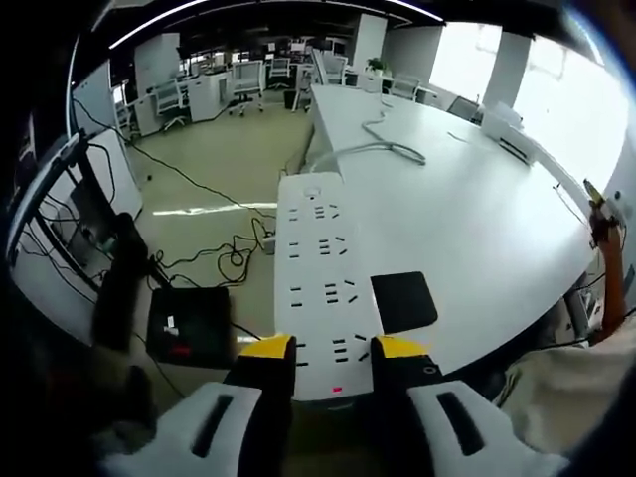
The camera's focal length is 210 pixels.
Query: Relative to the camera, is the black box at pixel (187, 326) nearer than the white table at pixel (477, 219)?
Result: No.
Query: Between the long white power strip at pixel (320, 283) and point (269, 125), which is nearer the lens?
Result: The long white power strip at pixel (320, 283).
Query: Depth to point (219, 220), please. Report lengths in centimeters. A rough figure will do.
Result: 117 cm.
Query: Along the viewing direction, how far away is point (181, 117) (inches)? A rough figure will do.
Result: 92 in.
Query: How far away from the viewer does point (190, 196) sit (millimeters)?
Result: 1294 mm.
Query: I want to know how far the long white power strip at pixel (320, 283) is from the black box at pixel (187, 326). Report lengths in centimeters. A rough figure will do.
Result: 88 cm.
